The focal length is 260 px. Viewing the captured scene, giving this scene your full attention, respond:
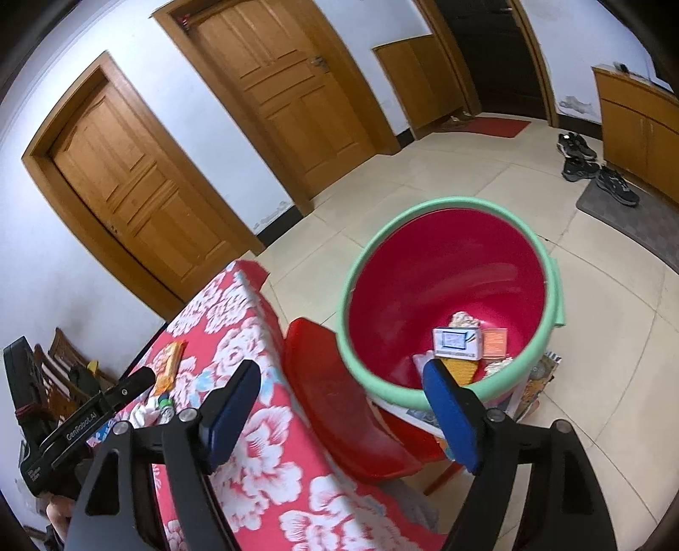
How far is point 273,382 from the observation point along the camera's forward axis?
24.0cm

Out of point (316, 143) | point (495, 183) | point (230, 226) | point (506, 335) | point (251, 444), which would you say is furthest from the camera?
point (316, 143)

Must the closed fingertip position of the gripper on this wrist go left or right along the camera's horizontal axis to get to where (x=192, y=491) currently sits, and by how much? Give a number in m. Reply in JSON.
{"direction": "left", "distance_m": 0.038}

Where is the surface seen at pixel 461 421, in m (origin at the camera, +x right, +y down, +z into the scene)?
(0.041, 0.043, 0.074)

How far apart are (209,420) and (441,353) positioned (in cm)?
40.8

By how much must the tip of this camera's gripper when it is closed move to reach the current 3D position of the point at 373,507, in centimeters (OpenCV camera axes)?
(2.6, 13.9, 3.1)

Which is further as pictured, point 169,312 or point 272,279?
point 169,312

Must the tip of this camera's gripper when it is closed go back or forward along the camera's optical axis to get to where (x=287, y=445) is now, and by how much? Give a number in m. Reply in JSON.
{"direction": "forward", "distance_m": 0.059}

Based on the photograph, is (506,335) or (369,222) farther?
(369,222)

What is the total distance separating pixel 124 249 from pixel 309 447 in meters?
2.180

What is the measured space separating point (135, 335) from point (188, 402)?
1.994 metres

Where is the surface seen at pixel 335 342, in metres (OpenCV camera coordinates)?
(-0.009, 0.083, 0.446)

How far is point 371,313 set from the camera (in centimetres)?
34.8

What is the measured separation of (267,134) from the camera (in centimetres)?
157.9

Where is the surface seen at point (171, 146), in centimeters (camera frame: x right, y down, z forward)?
(-104.3, -91.4, 116.5)

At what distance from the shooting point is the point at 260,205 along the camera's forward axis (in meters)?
1.655

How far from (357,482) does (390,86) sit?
7.440 feet

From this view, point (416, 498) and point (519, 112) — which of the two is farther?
point (519, 112)

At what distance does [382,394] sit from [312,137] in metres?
2.013

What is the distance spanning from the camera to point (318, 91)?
1.536 m

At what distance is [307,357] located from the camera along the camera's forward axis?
35.9cm

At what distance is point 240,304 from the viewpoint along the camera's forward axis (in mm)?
373

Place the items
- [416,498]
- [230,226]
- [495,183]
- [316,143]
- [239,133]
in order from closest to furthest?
[416,498]
[495,183]
[239,133]
[230,226]
[316,143]

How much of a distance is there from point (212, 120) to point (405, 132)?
1481mm

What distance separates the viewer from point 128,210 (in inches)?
55.00

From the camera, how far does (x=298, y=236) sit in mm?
1679

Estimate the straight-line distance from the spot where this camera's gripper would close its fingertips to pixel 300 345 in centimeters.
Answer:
24.9
